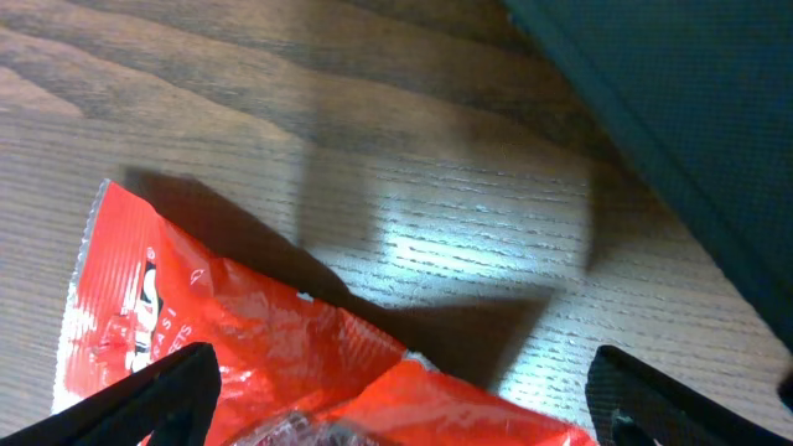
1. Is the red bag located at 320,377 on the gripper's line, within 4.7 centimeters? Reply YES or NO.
YES
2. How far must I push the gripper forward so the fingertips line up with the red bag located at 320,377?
12 millimeters
